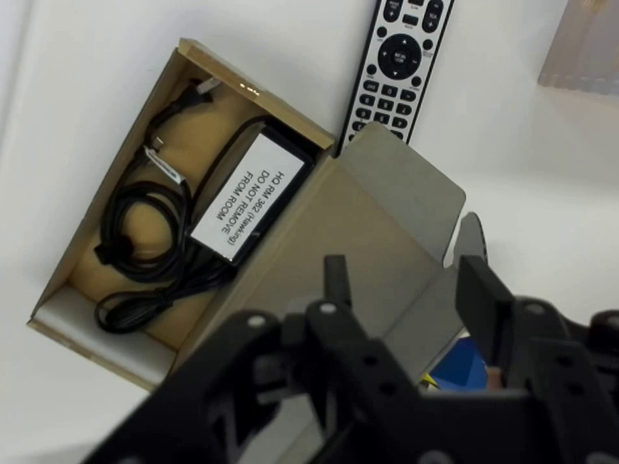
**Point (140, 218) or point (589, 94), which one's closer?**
Point (589, 94)

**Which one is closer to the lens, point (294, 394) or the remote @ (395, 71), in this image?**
Point (294, 394)

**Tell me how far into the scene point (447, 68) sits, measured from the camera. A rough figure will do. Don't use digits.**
Thirty-five centimetres

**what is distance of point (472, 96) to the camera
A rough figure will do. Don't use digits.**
Thirty-five centimetres

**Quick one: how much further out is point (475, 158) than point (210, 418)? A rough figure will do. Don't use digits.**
Twenty-eight centimetres

